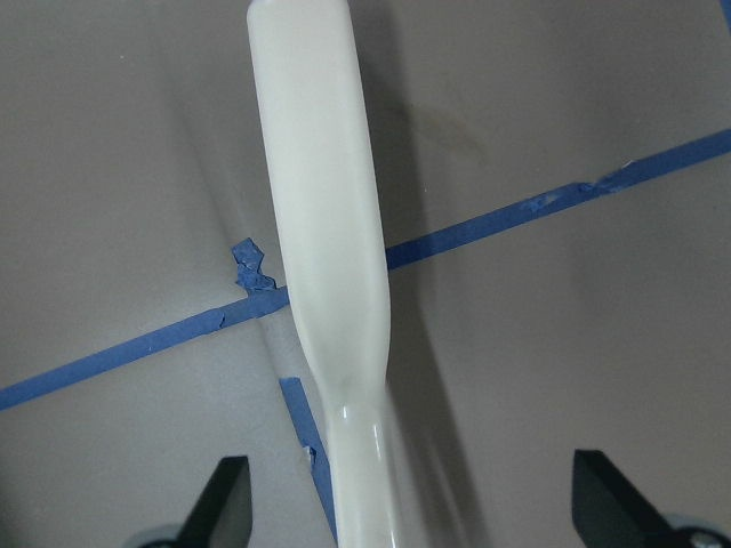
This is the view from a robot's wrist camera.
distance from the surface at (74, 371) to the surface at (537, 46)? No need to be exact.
I get 10 inches.
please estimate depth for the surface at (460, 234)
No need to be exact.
10 inches.
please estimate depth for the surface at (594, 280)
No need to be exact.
10 inches or so.
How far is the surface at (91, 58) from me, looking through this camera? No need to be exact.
Roughly 10 inches.
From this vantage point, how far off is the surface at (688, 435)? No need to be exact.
Looks like 10 inches.
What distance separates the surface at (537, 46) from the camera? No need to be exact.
Roughly 9 inches.
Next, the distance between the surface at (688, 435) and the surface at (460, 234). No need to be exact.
Straight line: 5 inches.
